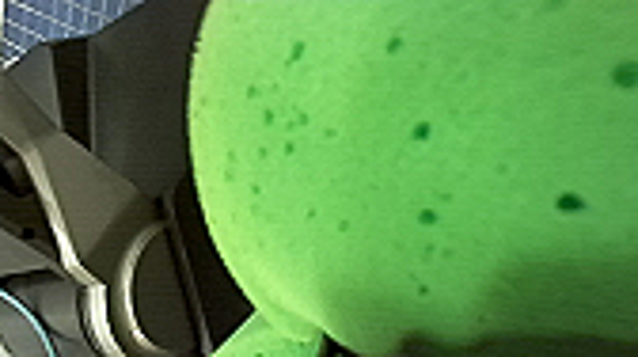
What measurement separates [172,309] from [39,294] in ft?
0.343

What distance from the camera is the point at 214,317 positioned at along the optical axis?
26.0cm

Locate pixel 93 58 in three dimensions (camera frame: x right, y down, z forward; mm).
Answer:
(-272, -154, 413)

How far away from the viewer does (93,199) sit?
0.230 metres

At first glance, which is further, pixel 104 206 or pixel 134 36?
pixel 134 36

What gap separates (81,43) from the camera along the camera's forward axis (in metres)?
0.417

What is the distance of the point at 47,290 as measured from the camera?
25.1 centimetres

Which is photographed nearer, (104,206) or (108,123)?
(104,206)

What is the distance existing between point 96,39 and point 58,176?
28.1 centimetres

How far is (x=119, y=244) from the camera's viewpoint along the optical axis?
0.774ft

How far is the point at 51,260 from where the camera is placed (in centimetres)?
21.7

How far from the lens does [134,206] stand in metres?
0.250

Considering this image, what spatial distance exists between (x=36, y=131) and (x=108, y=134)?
0.581ft

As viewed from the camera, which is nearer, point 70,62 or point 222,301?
point 222,301

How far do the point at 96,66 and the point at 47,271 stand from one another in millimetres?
267

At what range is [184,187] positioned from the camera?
262mm

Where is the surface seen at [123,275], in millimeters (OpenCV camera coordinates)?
(-131, 66, 231)

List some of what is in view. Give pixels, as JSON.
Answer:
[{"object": "bright green sponge", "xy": [419, 165]}]
